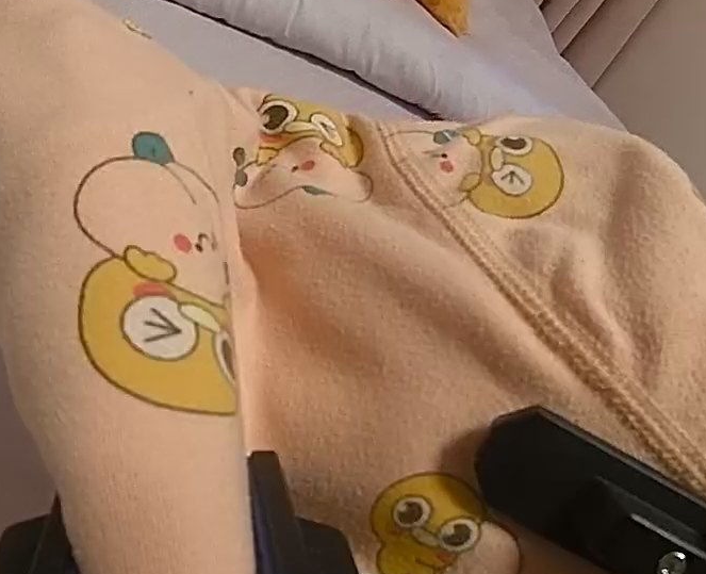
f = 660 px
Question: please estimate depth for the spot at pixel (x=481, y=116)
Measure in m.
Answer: ~0.670 m

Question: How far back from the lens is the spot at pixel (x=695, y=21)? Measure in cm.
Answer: ~124.3 cm

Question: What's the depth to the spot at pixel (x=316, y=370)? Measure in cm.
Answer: ~13.8 cm

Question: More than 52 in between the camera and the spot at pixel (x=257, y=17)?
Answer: no

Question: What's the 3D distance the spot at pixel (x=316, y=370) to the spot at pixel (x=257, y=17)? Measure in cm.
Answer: ~48.4 cm

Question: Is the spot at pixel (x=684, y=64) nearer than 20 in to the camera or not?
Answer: no

